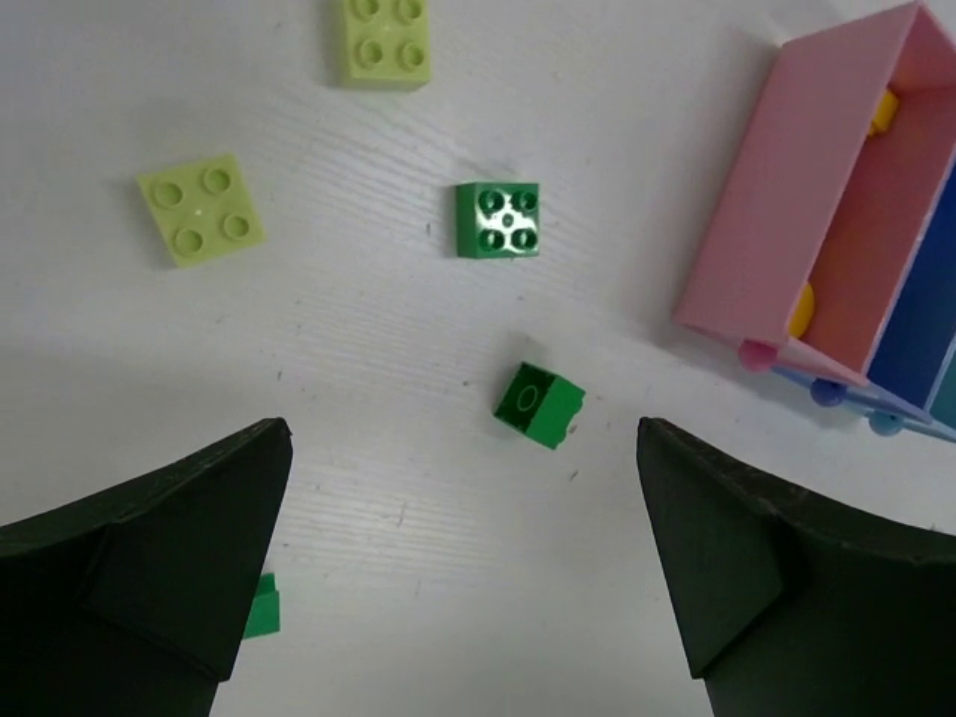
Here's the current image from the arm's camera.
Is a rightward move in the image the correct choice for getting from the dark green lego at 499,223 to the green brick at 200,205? no
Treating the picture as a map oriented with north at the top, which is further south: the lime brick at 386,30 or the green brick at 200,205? the green brick
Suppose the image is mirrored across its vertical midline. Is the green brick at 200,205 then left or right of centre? right
